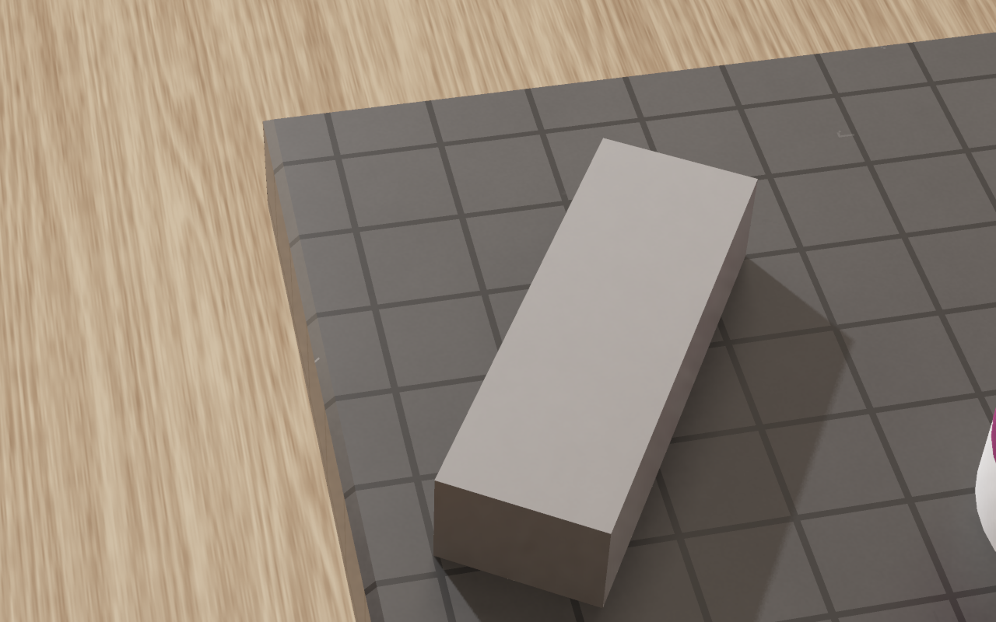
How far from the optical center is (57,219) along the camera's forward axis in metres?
1.69

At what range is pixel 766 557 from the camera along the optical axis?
1.259 ft

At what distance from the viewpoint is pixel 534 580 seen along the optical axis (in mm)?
377

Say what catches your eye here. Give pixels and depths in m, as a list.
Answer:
- block [594,374]: 0.384 m

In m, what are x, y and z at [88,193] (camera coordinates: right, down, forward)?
(-0.313, -0.089, 1.713)

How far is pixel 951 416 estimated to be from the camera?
1.335 ft

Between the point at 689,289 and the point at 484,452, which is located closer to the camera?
the point at 484,452

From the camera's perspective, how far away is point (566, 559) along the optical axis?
0.37m

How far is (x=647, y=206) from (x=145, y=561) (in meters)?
1.11

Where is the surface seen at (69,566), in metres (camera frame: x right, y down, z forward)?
(-0.281, 0.168, 1.473)

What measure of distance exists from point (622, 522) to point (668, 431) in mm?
29

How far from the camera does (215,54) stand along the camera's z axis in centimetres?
182.9

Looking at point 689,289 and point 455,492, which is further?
point 689,289

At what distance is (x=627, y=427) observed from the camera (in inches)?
14.81

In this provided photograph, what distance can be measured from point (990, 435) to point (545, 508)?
0.265 feet

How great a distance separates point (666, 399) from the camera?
381mm

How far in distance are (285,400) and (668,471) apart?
1195mm

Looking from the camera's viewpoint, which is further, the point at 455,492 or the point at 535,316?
the point at 535,316
